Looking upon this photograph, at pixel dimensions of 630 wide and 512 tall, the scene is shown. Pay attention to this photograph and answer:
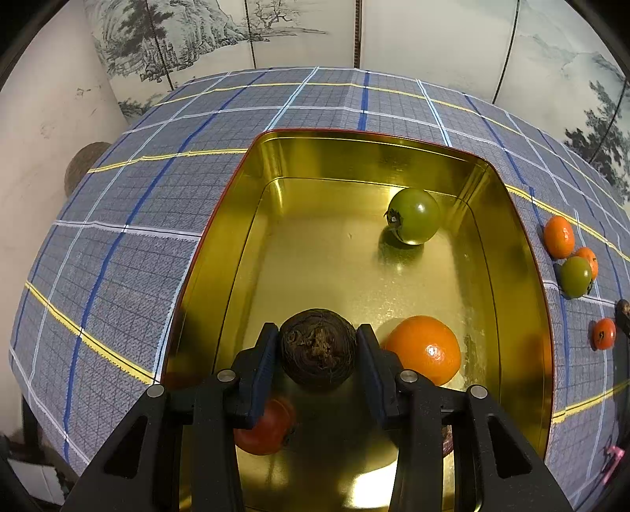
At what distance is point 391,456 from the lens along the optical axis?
9.6 cm

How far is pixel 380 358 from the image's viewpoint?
0.085m

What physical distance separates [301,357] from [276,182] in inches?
5.39

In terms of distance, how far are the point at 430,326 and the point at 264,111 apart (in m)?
0.309

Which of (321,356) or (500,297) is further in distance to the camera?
(500,297)

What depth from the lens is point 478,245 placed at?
15.6 cm

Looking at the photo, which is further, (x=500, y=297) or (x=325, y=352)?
(x=500, y=297)

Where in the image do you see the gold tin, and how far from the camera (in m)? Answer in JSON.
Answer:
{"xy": [354, 157], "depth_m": 0.164}

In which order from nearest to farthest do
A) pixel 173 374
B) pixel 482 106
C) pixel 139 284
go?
pixel 173 374 → pixel 139 284 → pixel 482 106

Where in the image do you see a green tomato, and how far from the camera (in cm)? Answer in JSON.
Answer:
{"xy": [414, 216], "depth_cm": 13.4}

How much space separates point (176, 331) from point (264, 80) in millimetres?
449

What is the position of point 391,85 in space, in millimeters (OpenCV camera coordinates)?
(132, -315, 319)

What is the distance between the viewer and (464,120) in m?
0.265

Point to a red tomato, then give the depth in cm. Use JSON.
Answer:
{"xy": [264, 429], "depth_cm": 8.4}

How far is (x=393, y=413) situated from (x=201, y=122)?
370 mm

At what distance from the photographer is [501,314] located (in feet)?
0.399

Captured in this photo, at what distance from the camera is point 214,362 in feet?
0.394

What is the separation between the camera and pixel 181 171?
0.698 ft

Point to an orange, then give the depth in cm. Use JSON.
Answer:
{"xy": [423, 350], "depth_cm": 9.5}

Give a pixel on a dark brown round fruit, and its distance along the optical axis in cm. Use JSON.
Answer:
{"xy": [318, 348], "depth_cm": 9.9}

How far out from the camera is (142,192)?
8.01 inches

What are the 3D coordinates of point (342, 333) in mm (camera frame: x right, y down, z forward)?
(12, 30, 105)
